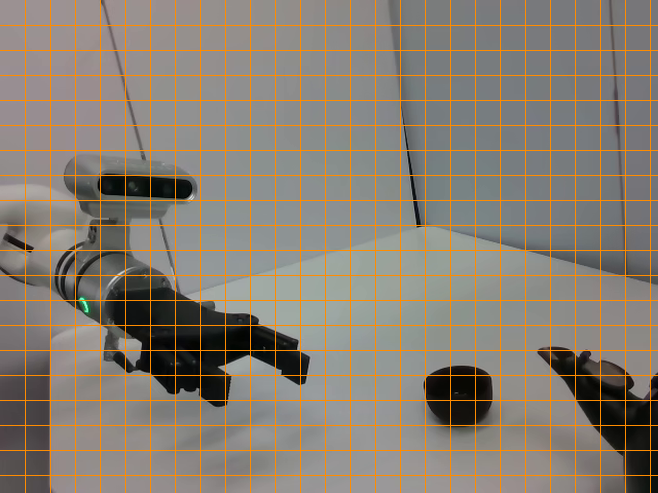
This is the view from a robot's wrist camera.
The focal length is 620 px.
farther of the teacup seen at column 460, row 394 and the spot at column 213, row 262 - The spot at column 213, row 262.
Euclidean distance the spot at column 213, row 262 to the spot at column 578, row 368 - 0.641 m.
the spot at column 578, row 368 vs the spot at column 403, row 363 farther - The spot at column 403, row 363.
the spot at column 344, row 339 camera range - 0.650 m.
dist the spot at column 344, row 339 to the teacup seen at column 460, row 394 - 0.187 m.
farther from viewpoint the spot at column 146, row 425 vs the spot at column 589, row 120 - The spot at column 589, row 120.
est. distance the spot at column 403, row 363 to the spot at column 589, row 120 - 0.343 m.
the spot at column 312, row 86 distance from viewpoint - 0.907 m.
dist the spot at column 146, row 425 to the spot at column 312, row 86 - 0.548 m.
